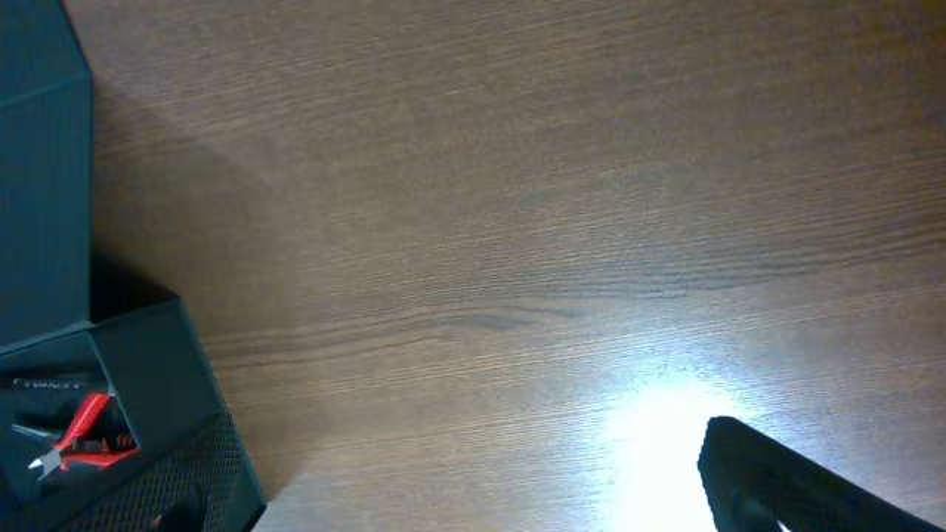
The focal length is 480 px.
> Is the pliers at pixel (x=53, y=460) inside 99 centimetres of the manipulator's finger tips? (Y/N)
Y
